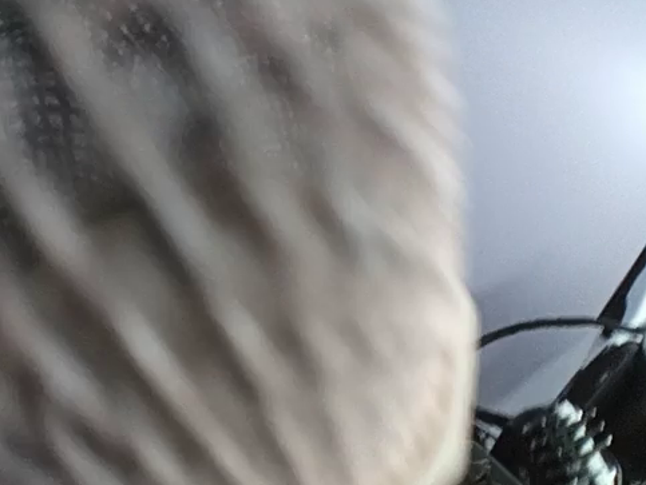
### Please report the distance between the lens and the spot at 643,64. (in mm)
517

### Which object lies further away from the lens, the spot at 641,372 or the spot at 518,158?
spot at 518,158

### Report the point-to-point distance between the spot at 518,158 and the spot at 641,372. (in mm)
414

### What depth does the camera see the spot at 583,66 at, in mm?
509

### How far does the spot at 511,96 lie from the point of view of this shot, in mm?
505

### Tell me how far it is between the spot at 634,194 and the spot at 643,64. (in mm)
196

